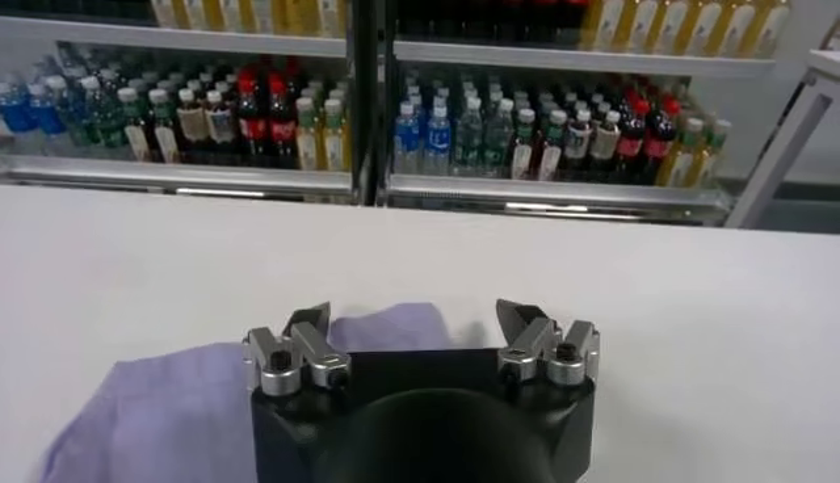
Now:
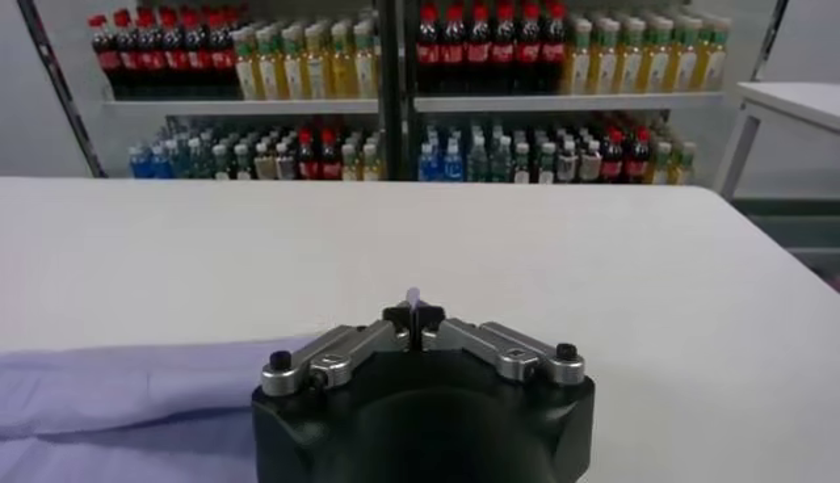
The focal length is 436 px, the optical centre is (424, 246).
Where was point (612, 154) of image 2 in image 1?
[633, 129]
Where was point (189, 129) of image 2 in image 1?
[86, 62]
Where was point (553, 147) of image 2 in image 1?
[563, 116]
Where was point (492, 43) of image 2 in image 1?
out of view
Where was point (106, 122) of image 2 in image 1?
out of view
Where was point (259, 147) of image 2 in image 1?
[183, 95]
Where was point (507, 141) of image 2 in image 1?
[508, 105]
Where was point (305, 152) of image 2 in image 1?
[246, 105]
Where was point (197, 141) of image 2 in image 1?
[95, 80]
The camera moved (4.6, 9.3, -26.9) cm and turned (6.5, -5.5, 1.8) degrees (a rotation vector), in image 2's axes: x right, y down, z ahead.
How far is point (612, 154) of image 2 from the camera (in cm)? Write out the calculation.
Same point in image 1: (633, 129)
Lens distortion: small
Corrected for the turn = (633, 129) rotated by (-6.5, 5.5, -1.8) degrees = (678, 169)
Parallax in x = 678 − 612 = 66 px
Pixels from centre = 678 − 424 = 254 px
Depth = (focal length × move right − pixels from centre × move ahead) / parallax = (436 × 4.6 − 254 × (-26.9)) / 66 = (2005.6 − (-6832.6)) / 66 = 8838.2 / 66 = 133.9 cm
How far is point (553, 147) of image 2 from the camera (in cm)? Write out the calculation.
Same point in image 1: (563, 116)
Lens distortion: small
Corrected for the turn = (563, 116) rotated by (-6.5, 5.5, -1.8) degrees = (603, 160)
Parallax in x = 603 − 553 = 50 px
Pixels from centre = 603 − 424 = 179 px
Depth = (focal length × move right − pixels from centre × move ahead) / parallax = (436 × 4.6 − 179 × (-26.9)) / 50 = (2005.6 − (-4815.1)) / 50 = 6820.7 / 50 = 136.4 cm
